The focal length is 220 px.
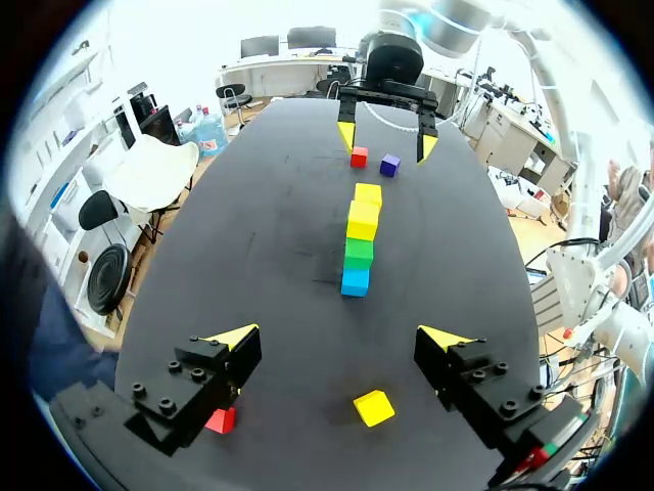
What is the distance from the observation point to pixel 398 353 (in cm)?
23.1

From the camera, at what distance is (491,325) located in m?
0.246

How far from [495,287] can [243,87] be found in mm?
2282

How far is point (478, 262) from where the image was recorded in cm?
30.4

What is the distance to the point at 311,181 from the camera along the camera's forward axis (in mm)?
378

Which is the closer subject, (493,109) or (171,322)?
(171,322)

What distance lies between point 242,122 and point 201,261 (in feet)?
7.555

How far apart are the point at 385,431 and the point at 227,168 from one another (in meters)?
0.529

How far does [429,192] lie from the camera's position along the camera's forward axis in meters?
0.383

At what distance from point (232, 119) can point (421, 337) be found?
3.045 m

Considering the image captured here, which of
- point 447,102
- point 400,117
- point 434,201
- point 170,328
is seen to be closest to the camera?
point 170,328

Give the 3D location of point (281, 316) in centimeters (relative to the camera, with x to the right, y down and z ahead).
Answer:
(-6.8, 8.1, 24.9)

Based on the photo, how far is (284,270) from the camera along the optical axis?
0.282m

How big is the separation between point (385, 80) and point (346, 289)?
0.925ft

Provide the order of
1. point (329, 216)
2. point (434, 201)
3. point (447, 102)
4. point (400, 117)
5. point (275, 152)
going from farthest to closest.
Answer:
point (447, 102)
point (400, 117)
point (275, 152)
point (434, 201)
point (329, 216)

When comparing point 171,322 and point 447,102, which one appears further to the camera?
point 447,102

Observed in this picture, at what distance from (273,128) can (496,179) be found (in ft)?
6.208

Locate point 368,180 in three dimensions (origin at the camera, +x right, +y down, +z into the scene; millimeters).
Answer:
(59, -131, 388)

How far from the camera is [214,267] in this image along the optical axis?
0.276 m

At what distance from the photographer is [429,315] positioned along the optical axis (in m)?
0.257

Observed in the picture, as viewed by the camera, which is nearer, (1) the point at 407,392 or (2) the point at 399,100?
(1) the point at 407,392

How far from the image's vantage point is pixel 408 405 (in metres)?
0.195

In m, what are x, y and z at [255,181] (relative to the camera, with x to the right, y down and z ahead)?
(-0.154, -0.130, 0.374)
